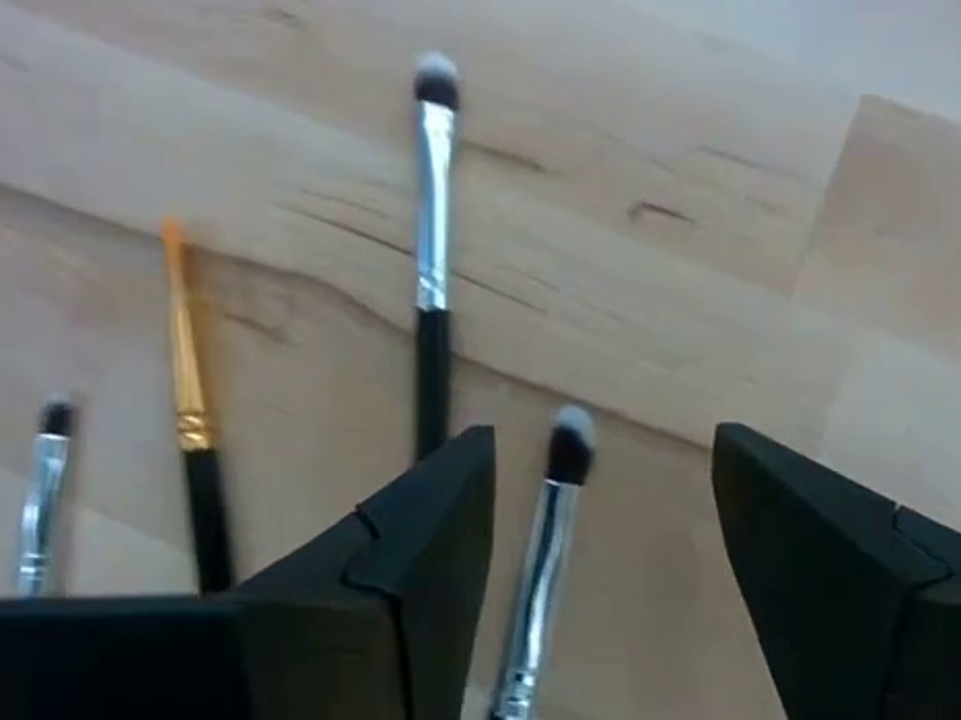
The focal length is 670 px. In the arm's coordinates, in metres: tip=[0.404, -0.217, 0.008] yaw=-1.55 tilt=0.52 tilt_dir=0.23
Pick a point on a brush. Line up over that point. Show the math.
Brush: at (571, 453)
Where the gripper would land: (622, 455)
Offset right in the image ≈ -0.009 m
Offset up in the image ≈ 0.000 m
Image right, in the arm's axes = (cos(yaw), sin(yaw)) = (cos(-1.55), sin(-1.55)) = (0.021, -1.000)
Image up, in the arm's axes = (-sin(yaw), cos(yaw)) = (1.000, 0.021)
Move = offset right × image right + offset up × image up = -0.009 × (0.021, -1.000) + 0.000 × (1.000, 0.021) = (0.000, 0.009) m
Target = tip + move = (0.404, -0.217) + (0.000, 0.009) = (0.404, -0.208) m
Distance to move = √(0.000² + 0.009²) = 0.009 m
Already lined up (within 0.02 m)? 0.009 < 0.02, so yes
